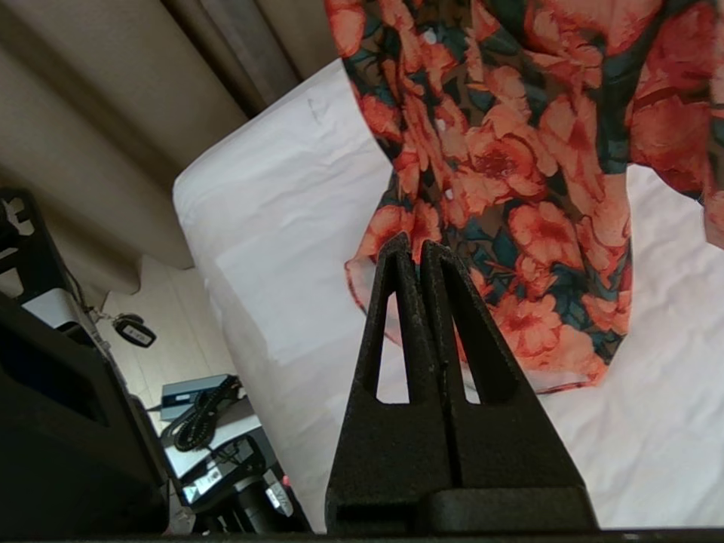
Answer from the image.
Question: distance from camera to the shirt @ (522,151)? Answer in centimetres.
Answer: The depth is 45.2 centimetres.

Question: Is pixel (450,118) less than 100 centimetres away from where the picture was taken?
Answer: yes

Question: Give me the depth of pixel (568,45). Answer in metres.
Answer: 0.290 metres from the camera.

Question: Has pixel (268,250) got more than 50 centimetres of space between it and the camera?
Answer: yes

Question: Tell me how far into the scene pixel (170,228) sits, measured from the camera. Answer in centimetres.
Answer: It's roughly 152.1 centimetres from the lens.

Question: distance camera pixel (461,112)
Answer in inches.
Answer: 18.0 inches.

